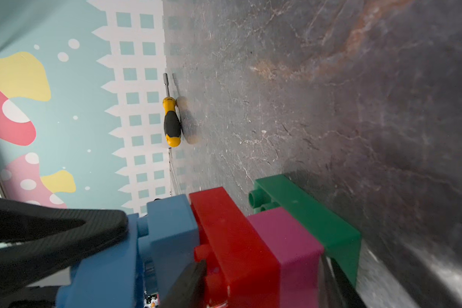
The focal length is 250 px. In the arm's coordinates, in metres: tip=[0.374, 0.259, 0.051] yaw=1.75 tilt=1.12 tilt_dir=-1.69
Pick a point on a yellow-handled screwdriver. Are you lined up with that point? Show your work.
Yellow-handled screwdriver: at (171, 124)
Going straight down, the gripper lands at: (260, 283)
Offset right in the picture: about -0.449 m
Offset up in the picture: about -0.005 m (measured in the arm's xy plane; from this camera angle, the point appears above the landing spot)
Picture right, in the arm's axes = (cos(yaw), sin(yaw)) = (cos(1.75), sin(1.75)) = (-0.178, 0.984)
Picture up, in the arm's axes = (-sin(yaw), cos(yaw)) = (-0.984, -0.178)
Move = offset right * picture right + offset up * picture up = -0.449 * (-0.178, 0.984) + (-0.005) * (-0.984, -0.178) = (0.085, -0.441) m
Goal = tip + move = (0.374, 0.259) + (0.085, -0.441) = (0.459, -0.182) m
Length of the move = sqrt(0.085^2 + (-0.441)^2) = 0.449 m
Lined up (within 0.02 m)? 0.449 >= 0.02, so no
